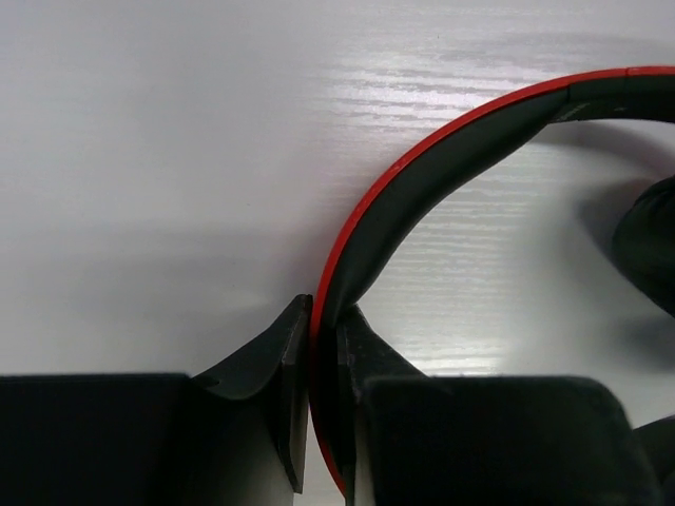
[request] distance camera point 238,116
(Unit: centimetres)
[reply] 13.8 cm
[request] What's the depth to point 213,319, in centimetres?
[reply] 14.9 cm
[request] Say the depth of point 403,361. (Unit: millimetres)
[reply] 87 mm
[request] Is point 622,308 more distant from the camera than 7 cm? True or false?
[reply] true
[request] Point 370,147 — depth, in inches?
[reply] 5.6 in
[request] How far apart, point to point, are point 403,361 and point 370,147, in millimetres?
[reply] 81 mm
